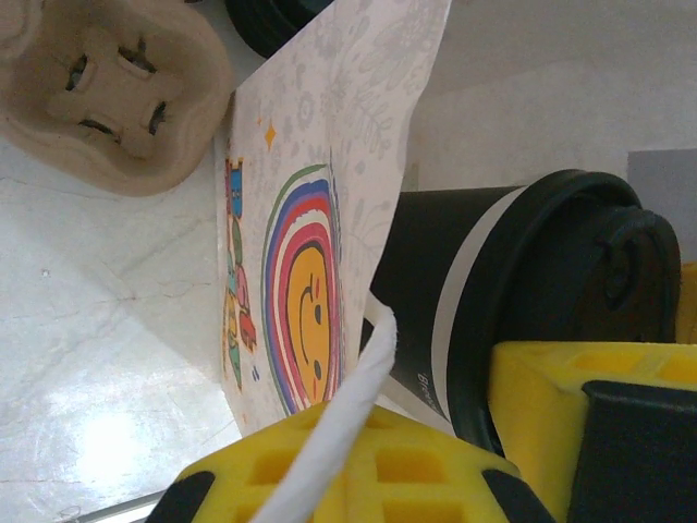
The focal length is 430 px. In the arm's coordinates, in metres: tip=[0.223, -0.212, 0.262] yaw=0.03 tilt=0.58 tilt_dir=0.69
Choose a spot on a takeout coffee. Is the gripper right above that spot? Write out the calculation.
Takeout coffee: at (512, 294)
Spot straight below the gripper: (187, 279)
Error right in the image ≈ 0.035 m
Error up in the image ≈ 0.027 m, ignoring height (the point only appears below the landing spot because of the viewpoint)
Image right, in the arm's axes = (cos(yaw), sin(yaw)) = (cos(0.03), sin(0.03)) = (1.000, 0.030)
Image up, in the arm's axes = (-sin(yaw), cos(yaw)) = (-0.030, 1.000)
Move = error right × image right + error up × image up = 0.035 × (1.000, 0.030) + 0.027 × (-0.030, 1.000) = (0.034, 0.028) m
Target = tip + move = (0.223, -0.212) + (0.034, 0.028) = (0.257, -0.184) m
Distance to move = √(0.034² + 0.028²) = 0.044 m
Lined up (within 0.02 m)? 0.044 ≥ 0.02, so no
